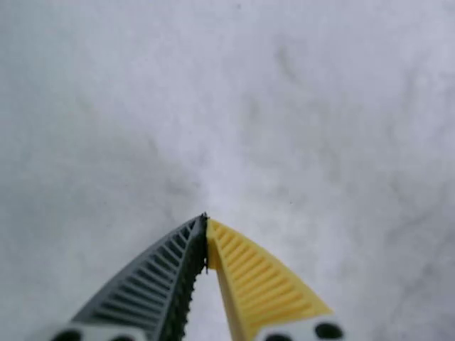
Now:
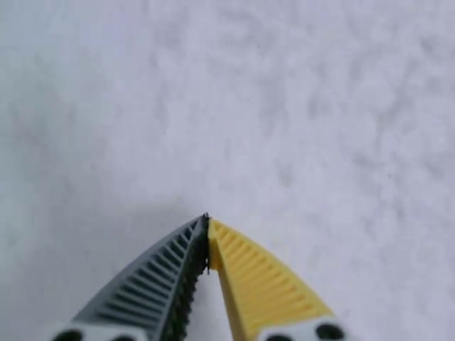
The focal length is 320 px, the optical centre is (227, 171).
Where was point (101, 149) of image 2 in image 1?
hidden
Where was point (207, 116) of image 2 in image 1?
hidden
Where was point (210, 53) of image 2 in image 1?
[238, 203]
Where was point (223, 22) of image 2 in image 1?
[254, 169]
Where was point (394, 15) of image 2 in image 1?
[442, 179]
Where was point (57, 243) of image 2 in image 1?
out of view
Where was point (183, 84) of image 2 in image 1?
hidden
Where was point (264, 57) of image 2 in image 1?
[298, 212]
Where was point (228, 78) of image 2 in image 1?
[258, 232]
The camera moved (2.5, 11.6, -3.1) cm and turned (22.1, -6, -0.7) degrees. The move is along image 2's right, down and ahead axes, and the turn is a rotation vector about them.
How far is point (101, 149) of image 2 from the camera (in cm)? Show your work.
Match in image 1: hidden, so can't triangulate
Depth ≈ 14.8 cm
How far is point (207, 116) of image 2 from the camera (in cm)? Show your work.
Match in image 1: hidden, so can't triangulate
Depth ≈ 14.3 cm
